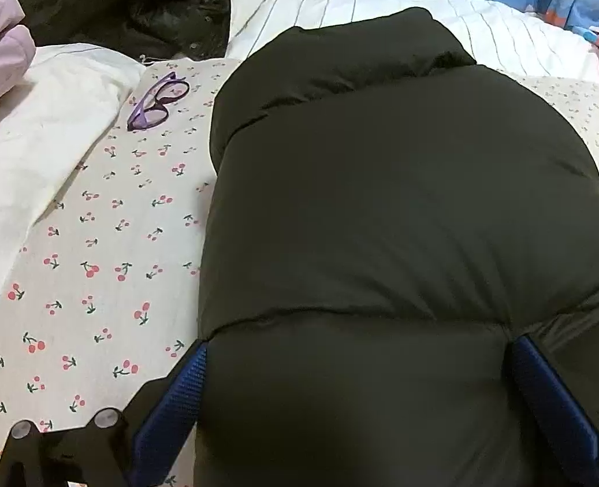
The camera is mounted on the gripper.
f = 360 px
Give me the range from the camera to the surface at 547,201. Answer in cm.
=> Its depth is about 11.8cm.
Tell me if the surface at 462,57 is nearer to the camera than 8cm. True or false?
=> false
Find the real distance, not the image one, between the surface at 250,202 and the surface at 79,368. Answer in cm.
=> Looks like 17.6cm.
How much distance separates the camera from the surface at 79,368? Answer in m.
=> About 0.197m from the camera.
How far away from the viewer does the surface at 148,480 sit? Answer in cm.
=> Estimated at 6.5cm.
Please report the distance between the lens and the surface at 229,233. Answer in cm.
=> That's 13.6cm.
